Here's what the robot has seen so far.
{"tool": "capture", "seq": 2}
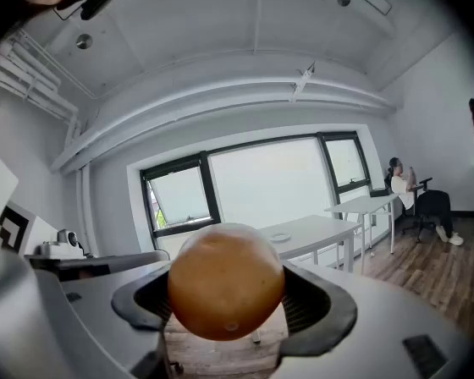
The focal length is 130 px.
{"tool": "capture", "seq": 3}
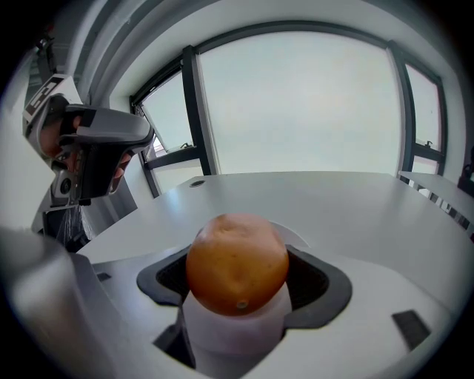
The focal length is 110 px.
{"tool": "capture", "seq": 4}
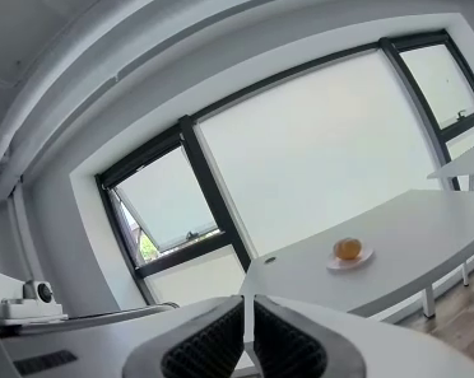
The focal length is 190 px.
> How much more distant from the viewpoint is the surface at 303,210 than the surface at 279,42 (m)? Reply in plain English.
With the surface at 279,42 set to zero depth, the surface at 303,210 sits at 0.3 metres.
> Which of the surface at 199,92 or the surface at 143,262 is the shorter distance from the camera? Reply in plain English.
Depth-wise, of the surface at 199,92 and the surface at 143,262, the nearer is the surface at 199,92.
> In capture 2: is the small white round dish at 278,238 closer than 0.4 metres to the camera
nope
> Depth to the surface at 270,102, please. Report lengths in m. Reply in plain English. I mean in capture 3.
The surface at 270,102 appears at a camera distance of 0.6 metres.
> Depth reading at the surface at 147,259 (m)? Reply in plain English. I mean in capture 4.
Seen from the camera, the surface at 147,259 lies at a depth of 1.5 metres.
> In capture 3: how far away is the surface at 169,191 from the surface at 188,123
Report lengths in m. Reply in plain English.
The surface at 188,123 and the surface at 169,191 are 0.9 metres apart.
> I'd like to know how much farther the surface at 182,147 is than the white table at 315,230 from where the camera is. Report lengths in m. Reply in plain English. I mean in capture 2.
Subtracting the depth of the white table at 315,230 from that of the surface at 182,147 gives 0.5 metres.
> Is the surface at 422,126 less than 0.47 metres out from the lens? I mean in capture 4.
nope
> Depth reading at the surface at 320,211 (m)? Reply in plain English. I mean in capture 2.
Seen from the camera, the surface at 320,211 lies at a depth of 1.6 metres.
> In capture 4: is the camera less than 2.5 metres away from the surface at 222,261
yep
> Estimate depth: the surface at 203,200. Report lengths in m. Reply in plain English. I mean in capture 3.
The camera's distance to the surface at 203,200 comes out to 0.3 metres.
